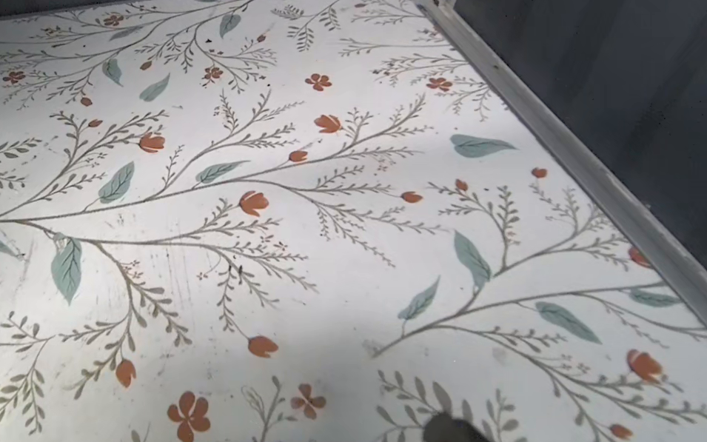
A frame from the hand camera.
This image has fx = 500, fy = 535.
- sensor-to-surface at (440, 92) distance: 34cm
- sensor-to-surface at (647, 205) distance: 33cm
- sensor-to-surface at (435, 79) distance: 35cm
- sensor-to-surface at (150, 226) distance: 24cm
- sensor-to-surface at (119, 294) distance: 21cm
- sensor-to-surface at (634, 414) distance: 23cm
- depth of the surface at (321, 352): 22cm
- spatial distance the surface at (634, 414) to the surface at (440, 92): 18cm
